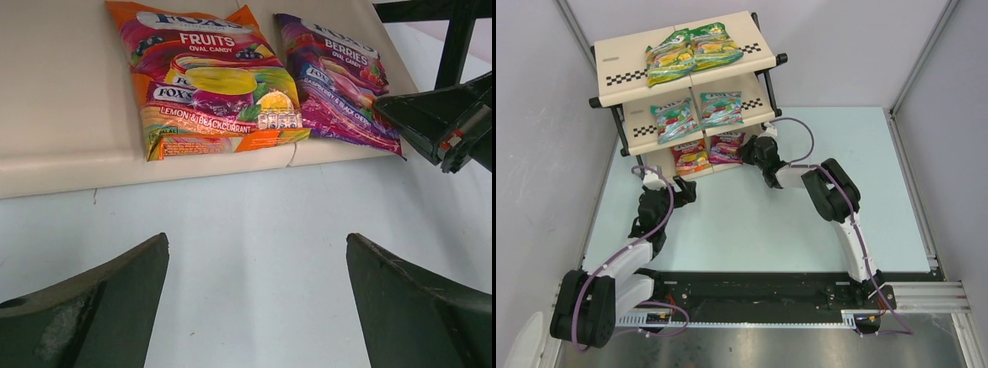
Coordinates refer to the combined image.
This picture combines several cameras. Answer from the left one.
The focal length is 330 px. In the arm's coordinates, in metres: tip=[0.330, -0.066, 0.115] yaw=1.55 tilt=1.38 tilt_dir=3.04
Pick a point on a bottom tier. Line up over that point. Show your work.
Bottom tier: pixel (54, 101)
Going straight down, the gripper lands at: (199, 292)
Offset right in the image ≈ -0.118 m
Offset up in the image ≈ 0.116 m
Image right, in the arm's axes = (cos(yaw), sin(yaw)) = (cos(1.55), sin(1.55)) = (0.021, 1.000)
Image up, in the arm's axes = (-sin(yaw), cos(yaw)) = (-1.000, 0.021)
Move = offset right · image right + offset up · image up = -0.118 · (0.021, 1.000) + 0.116 · (-1.000, 0.021) = (-0.118, -0.116) m
New position = tip + move = (0.330, -0.066) + (-0.118, -0.116) = (0.212, -0.182) m
Distance to move = √((-0.118)² + (-0.116)²) = 0.165 m
Lined up to begin with (within 0.02 m)? 0.165 ≥ 0.02, so no
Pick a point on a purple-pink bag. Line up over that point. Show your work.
Purple-pink bag: pixel (341, 80)
Going straight down, the gripper lands at: (199, 292)
Offset right in the image ≈ 0.110 m
Offset up in the image ≈ 0.200 m
Image right, in the arm's axes = (cos(yaw), sin(yaw)) = (cos(1.55), sin(1.55)) = (0.021, 1.000)
Image up, in the arm's axes = (-sin(yaw), cos(yaw)) = (-1.000, 0.021)
Move = offset right · image right + offset up · image up = 0.110 · (0.021, 1.000) + 0.200 · (-1.000, 0.021) = (-0.198, 0.114) m
New position = tip + move = (0.330, -0.066) + (-0.198, 0.114) = (0.132, 0.048) m
Distance to move = √((-0.198)² + 0.114²) = 0.228 m
Lined up to begin with (within 0.02 m)? 0.228 ≥ 0.02, so no
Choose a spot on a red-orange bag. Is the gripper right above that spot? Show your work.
Red-orange bag: pixel (215, 84)
Going straight down, the gripper lands at: (199, 292)
Offset right in the image ≈ -0.016 m, after correcting for the viewing angle (in raw pixels, the point is right of the landing spot)
Offset up in the image ≈ 0.135 m
Image right, in the arm's axes = (cos(yaw), sin(yaw)) = (cos(1.55), sin(1.55)) = (0.021, 1.000)
Image up, in the arm's axes = (-sin(yaw), cos(yaw)) = (-1.000, 0.021)
Move = offset right · image right + offset up · image up = -0.016 · (0.021, 1.000) + 0.135 · (-1.000, 0.021) = (-0.135, -0.013) m
New position = tip + move = (0.330, -0.066) + (-0.135, -0.013) = (0.195, -0.079) m
Distance to move = √((-0.135)² + (-0.013)²) = 0.136 m
Lined up (within 0.02 m)? 0.136 ≥ 0.02, so no
